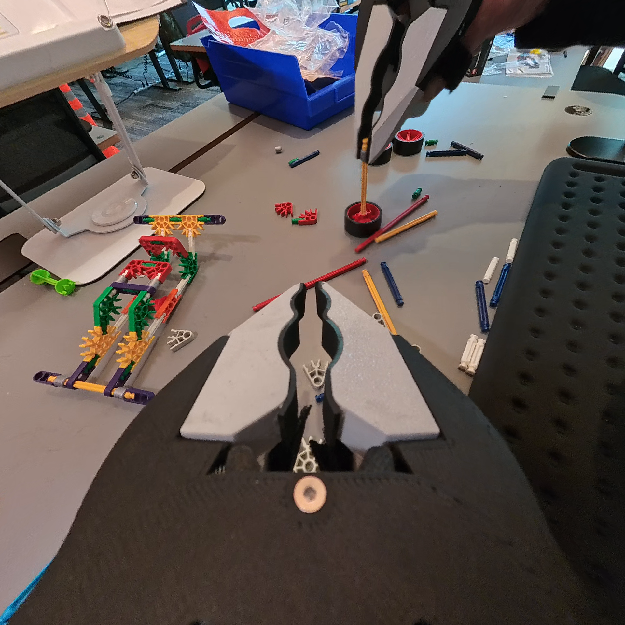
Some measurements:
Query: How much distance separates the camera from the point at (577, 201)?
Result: 27.5 cm.
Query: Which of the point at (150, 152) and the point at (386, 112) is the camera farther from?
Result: The point at (150, 152).
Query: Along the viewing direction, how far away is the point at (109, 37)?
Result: 25.8 cm.
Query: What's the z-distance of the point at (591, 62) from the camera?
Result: 166.9 cm.
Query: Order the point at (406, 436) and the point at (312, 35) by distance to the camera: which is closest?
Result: The point at (406, 436).
